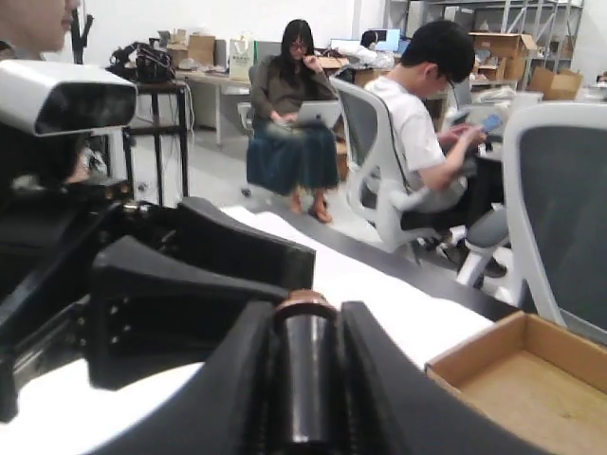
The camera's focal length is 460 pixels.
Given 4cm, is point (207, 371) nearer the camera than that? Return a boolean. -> False
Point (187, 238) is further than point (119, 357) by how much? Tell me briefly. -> by 5.7cm
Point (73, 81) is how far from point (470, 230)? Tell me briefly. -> approx 99.9cm
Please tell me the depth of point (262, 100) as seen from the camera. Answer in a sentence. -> Its depth is about 321.1cm.
